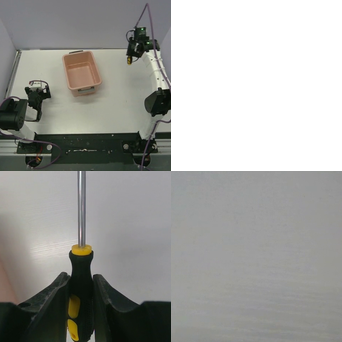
### Please compute the straight-line distance between point (341,177) and the table at pixel (260,225).
approximately 7.6 cm

### Based on this photo, what's the distance between point (208,172) and point (220,236)?
approximately 6.3 cm

### Between point (246,188) and point (300,332), what's closest to the camera?
point (300,332)

